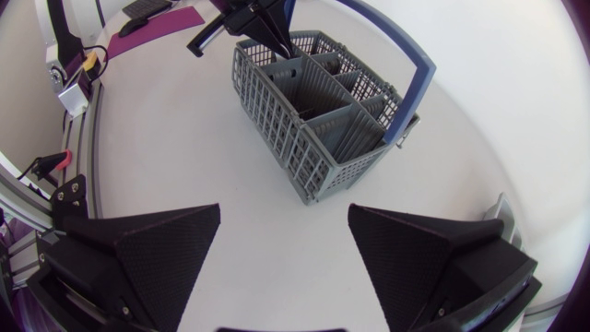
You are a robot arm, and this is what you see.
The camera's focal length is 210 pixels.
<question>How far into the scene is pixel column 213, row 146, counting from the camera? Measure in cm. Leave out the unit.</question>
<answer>30</answer>
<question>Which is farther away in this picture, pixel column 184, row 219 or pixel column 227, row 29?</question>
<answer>pixel column 227, row 29</answer>
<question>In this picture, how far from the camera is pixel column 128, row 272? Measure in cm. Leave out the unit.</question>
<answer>4</answer>
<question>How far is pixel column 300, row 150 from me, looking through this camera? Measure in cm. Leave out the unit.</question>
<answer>21</answer>
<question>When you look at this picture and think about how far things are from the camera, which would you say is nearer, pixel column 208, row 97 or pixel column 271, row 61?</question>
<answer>pixel column 271, row 61</answer>
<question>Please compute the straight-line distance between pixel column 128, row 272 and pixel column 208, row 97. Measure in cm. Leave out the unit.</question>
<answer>36</answer>
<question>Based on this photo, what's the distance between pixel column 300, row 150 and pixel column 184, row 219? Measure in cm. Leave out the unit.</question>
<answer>15</answer>
